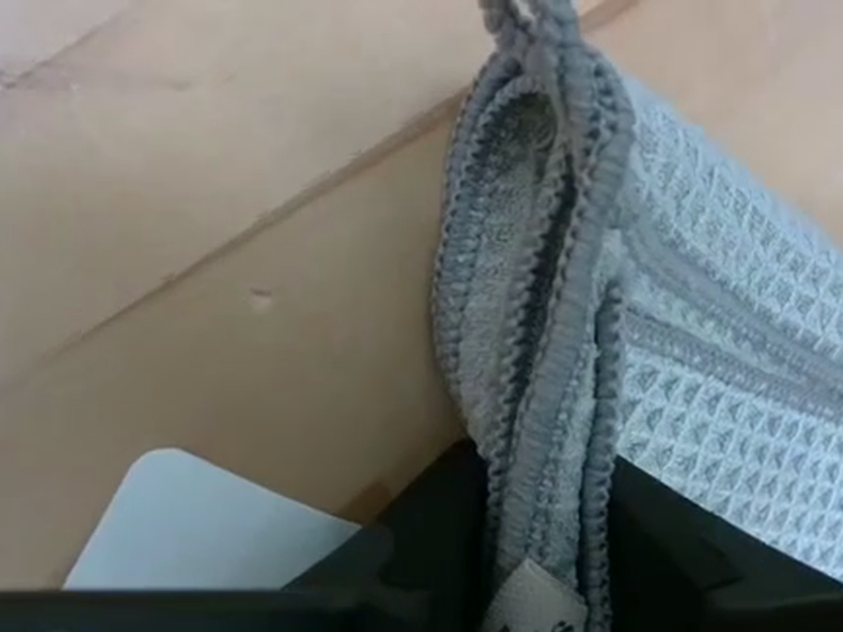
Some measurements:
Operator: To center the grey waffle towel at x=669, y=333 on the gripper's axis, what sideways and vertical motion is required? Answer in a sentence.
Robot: The sideways and vertical offset from the gripper's axis to the grey waffle towel at x=669, y=333 is 1.1 in right and 0.8 in up.
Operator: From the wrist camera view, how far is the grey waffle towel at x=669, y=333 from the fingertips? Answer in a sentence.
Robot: The distance from the fingertips to the grey waffle towel at x=669, y=333 is 1.4 in.
